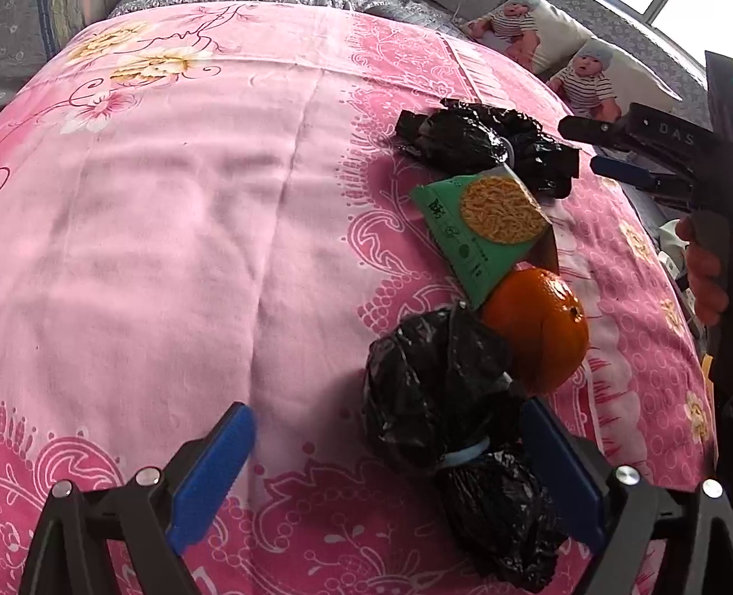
Input: Please determine whether the spot at (125,208) is closer to the camera than the spot at (465,169).
Output: Yes.
Input: Estimate the camera's range to the spot at (348,190). Report lengths in m. Use a full sentence.
Output: The spot at (348,190) appears at a camera distance of 0.189 meters.
Input: Find the depth of the pink bed seen at (160,240). Report lengths in m. Use a full sentence.
Output: The z-distance from the camera to the pink bed seen at (160,240) is 0.143 meters.
Input: Farther one, the spot at (633,98) or the spot at (353,413)? Use a full sentence.
Output: Of the two, the spot at (633,98) and the spot at (353,413), the farther is the spot at (633,98).
Input: What's the distance from my viewpoint to the spot at (495,145) (m)? Use a full sentence.
Output: The camera is separated from the spot at (495,145) by 0.199 meters.
